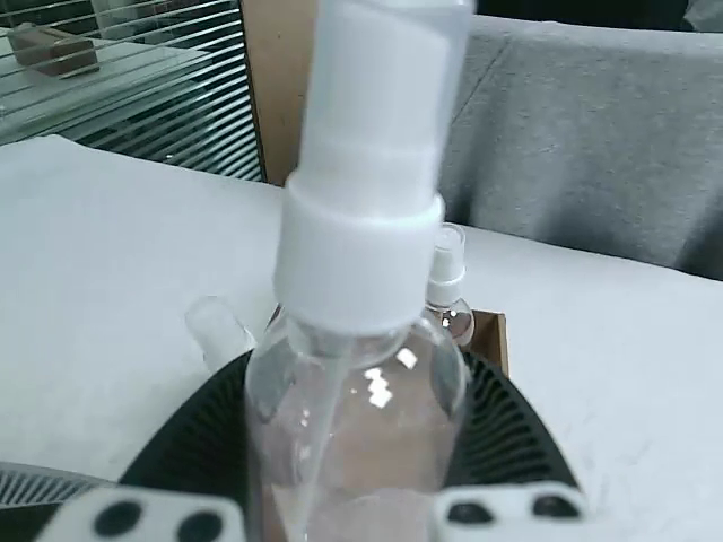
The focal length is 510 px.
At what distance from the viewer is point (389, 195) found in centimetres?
7.5

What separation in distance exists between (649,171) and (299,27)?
80.4cm

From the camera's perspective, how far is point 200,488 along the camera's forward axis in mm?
81

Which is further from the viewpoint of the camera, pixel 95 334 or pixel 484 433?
pixel 95 334

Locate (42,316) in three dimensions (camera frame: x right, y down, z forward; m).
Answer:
(-0.246, 0.034, 0.381)

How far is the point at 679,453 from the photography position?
0.301m

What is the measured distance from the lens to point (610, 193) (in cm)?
42.6

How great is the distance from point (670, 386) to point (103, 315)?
0.403 meters

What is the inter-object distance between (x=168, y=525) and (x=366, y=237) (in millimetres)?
48

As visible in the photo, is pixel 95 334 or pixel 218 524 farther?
pixel 95 334

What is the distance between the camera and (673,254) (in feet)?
1.433

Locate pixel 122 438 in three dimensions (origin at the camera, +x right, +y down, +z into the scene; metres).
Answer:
(-0.148, 0.099, 0.304)

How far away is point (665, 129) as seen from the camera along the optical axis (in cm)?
38.3

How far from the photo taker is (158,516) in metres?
0.070

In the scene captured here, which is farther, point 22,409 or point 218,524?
point 22,409

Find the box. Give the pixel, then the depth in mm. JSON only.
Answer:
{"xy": [491, 334], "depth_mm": 322}

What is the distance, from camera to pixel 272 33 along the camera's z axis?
94.2cm

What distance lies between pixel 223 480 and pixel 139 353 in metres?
0.304
